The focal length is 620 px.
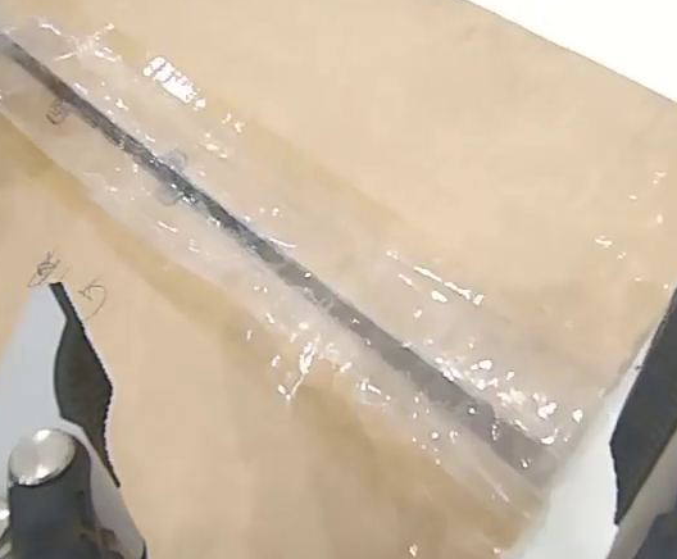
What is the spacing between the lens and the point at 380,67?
0.739 ft

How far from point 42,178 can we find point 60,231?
0.027 metres

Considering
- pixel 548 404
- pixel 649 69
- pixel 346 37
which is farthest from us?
pixel 649 69

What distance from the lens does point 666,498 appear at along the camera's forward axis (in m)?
0.072

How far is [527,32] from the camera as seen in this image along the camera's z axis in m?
0.214

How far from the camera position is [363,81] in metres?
0.225

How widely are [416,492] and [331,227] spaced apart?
83 mm

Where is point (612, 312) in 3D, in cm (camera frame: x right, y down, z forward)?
(7.8, 1.2, 17.3)

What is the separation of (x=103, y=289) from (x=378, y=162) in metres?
0.106

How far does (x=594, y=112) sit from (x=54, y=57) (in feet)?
0.714

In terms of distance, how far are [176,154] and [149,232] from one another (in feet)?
0.098

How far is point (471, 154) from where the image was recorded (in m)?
0.203

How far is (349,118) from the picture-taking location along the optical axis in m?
0.221

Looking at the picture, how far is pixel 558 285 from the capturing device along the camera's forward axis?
0.590ft

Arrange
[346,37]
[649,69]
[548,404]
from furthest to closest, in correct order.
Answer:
[649,69]
[346,37]
[548,404]

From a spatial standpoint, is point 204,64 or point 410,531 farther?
point 204,64

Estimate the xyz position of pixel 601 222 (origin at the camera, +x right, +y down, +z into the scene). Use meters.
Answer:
(0.080, -0.015, 0.183)

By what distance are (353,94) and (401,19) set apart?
0.122 ft

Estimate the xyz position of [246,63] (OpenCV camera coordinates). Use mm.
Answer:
(-37, -81, 241)

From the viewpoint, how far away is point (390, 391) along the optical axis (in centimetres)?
18.5

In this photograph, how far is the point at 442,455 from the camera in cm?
17.7

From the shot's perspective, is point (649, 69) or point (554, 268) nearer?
point (554, 268)
